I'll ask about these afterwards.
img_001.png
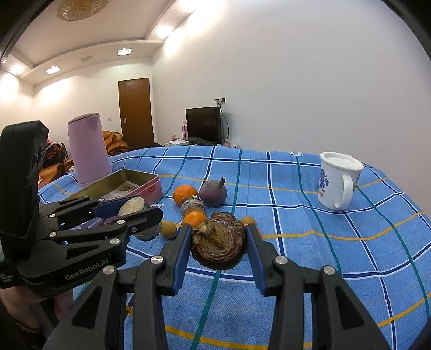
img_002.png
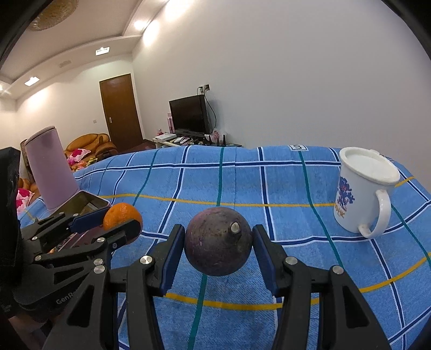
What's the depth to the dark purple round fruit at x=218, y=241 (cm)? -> 10
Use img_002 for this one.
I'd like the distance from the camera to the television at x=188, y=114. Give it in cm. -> 183
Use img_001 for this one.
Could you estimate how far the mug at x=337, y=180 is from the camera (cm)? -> 25
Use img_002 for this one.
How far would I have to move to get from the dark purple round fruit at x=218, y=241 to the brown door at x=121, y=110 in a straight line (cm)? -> 455
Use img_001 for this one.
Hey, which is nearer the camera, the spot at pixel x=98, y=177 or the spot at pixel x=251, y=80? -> spot at pixel x=98, y=177
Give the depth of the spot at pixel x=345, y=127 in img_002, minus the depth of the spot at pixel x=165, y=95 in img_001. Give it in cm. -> -229
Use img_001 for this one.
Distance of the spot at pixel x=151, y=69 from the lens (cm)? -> 344
